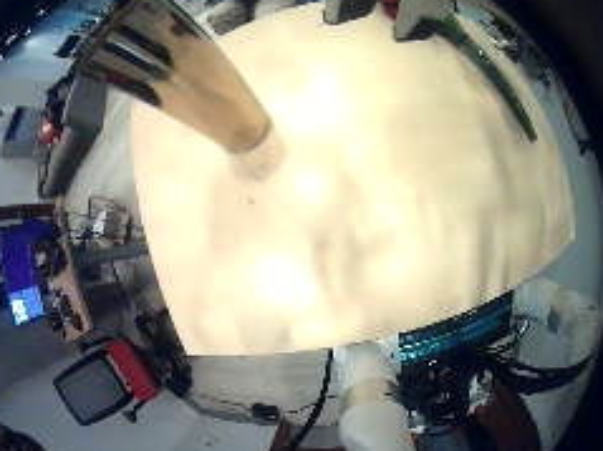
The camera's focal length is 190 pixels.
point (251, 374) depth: 105.6 cm.
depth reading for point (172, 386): 105.1 cm.
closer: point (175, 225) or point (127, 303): Point (175, 225).
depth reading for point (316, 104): 31.1 cm.
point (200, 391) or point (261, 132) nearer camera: Point (261, 132).
